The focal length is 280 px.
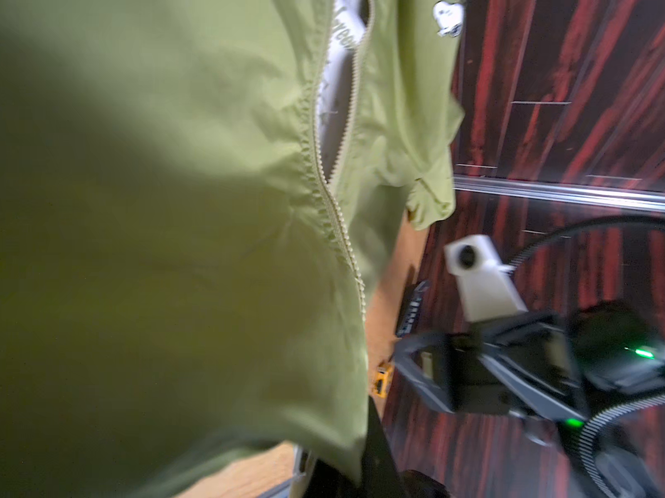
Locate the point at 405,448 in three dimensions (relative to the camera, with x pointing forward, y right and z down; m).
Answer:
(0.671, 0.181, 0.462)

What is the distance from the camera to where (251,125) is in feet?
0.406

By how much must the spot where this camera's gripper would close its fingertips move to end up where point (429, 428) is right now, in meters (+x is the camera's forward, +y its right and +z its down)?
(0.578, 0.237, 0.364)

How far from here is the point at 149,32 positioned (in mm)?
88

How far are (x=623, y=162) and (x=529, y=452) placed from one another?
0.682m

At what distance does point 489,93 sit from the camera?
621 mm

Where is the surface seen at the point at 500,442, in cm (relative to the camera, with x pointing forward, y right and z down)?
(61.2, 38.9, 41.7)

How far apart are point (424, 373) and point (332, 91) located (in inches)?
8.29

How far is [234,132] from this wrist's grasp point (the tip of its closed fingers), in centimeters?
10.9

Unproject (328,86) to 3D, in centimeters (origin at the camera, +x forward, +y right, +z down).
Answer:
(19.8, -0.1, -10.6)

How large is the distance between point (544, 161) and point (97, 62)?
922 millimetres

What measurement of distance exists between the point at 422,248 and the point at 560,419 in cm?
62.5

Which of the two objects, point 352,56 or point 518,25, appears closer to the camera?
point 352,56

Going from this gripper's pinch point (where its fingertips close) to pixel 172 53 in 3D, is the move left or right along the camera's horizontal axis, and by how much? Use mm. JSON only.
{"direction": "left", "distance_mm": 56}

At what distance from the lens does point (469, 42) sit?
0.550 metres

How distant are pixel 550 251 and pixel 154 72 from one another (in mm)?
921

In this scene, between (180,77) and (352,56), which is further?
(352,56)

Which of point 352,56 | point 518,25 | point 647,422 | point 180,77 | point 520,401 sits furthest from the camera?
point 647,422

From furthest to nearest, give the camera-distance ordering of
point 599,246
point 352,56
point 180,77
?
1. point 599,246
2. point 352,56
3. point 180,77

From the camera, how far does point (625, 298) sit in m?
0.633

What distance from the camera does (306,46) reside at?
0.476ft

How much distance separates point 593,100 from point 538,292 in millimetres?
426

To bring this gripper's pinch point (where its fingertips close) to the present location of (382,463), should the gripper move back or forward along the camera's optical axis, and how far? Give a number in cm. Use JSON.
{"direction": "back", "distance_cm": 2.6}

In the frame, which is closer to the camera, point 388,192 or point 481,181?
point 388,192

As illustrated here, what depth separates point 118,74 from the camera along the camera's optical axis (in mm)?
85

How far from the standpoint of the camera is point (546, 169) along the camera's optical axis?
2.435 ft

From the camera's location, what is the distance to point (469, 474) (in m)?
0.608
